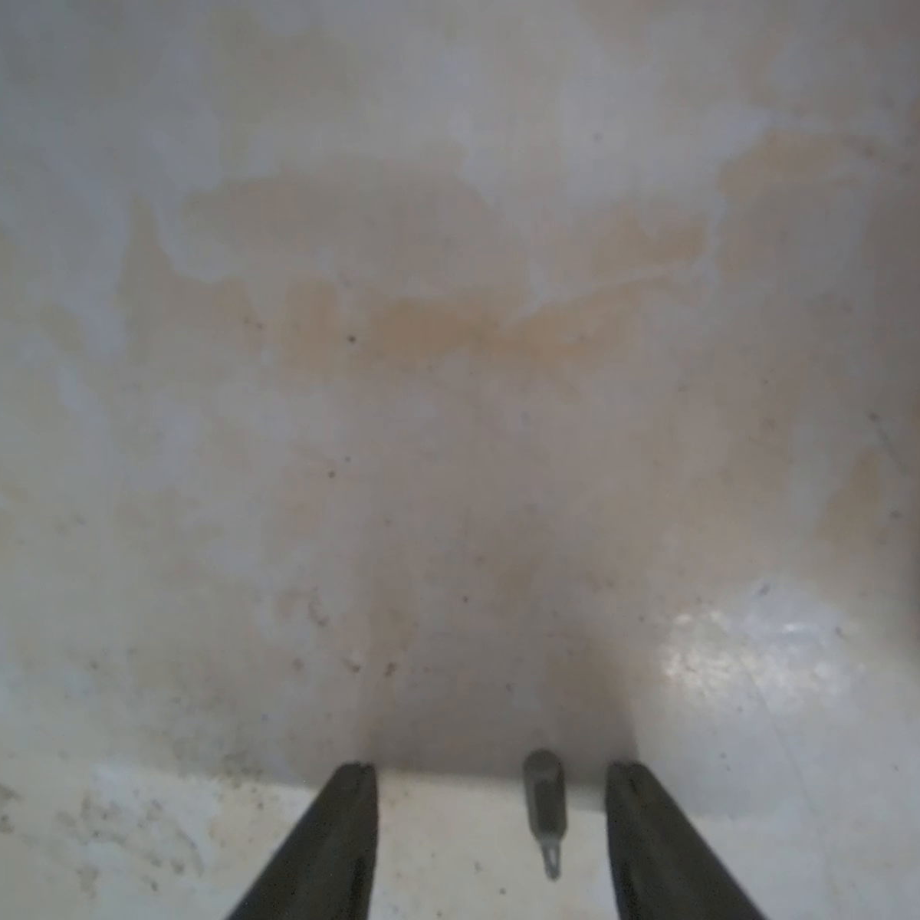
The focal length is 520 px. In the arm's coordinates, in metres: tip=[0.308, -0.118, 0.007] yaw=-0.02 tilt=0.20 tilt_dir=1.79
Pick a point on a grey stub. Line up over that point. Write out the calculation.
Grey stub: at (541, 764)
Where the gripper would land: (467, 767)
Error right in the picture ~ 0.014 m
Error up in the picture ~ 0.002 m
Picture right, in the arm's axes = (cos(yaw), sin(yaw)) = (cos(-0.02), sin(-0.02)) = (1.000, -0.020)
Picture up, in the arm's axes = (-sin(yaw), cos(yaw)) = (0.020, 1.000)
Move = error right * picture right + error up * picture up = 0.014 * (1.000, -0.020) + 0.002 * (0.020, 1.000) = (0.014, 0.002) m
Goal = tip + move = (0.308, -0.118) + (0.014, 0.002) = (0.322, -0.116) m
Length of the move = sqrt(0.014**2 + 0.002**2) = 0.014 m
Lined up before moving (within 0.02 m)? 0.014 < 0.02, so yes
